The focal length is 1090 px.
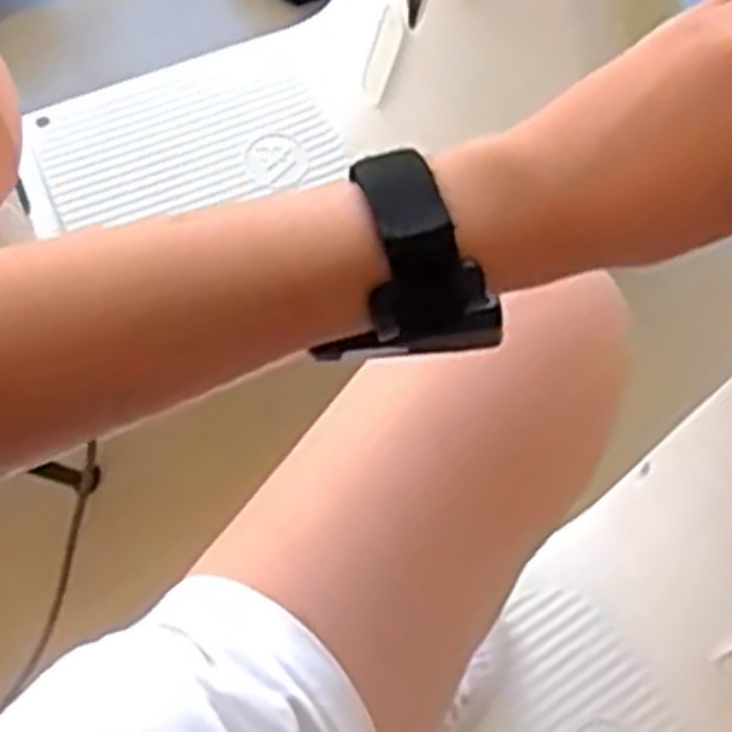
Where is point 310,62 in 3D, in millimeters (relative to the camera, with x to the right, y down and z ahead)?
(-59, -324, 1144)

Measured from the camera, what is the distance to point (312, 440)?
21.70 inches

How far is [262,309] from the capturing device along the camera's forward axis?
0.318 metres

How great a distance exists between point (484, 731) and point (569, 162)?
0.689 metres

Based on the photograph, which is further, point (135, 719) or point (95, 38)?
point (95, 38)

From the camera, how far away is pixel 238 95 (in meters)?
1.138

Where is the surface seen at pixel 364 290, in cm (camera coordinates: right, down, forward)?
(-0.1, -2.3, 32.6)

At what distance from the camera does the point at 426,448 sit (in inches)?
21.30

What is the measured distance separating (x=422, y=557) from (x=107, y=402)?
263mm

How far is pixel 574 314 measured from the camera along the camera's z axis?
0.557 metres

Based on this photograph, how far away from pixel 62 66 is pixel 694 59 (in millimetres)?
1298

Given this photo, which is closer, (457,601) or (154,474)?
(457,601)

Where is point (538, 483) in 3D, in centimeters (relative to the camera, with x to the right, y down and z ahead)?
(8.8, 5.9, 56.7)

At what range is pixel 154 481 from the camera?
1.328 metres

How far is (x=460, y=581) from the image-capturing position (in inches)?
21.93

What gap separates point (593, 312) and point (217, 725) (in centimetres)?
26.6

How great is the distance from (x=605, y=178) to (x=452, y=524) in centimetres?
26.2

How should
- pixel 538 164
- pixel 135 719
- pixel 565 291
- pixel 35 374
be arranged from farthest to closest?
1. pixel 565 291
2. pixel 135 719
3. pixel 538 164
4. pixel 35 374

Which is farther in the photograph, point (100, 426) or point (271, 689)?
point (271, 689)

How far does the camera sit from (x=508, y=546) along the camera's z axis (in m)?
0.575

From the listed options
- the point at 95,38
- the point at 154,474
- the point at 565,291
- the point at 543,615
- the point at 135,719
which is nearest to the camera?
the point at 135,719

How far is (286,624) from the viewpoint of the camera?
1.608 feet

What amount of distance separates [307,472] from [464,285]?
230 millimetres
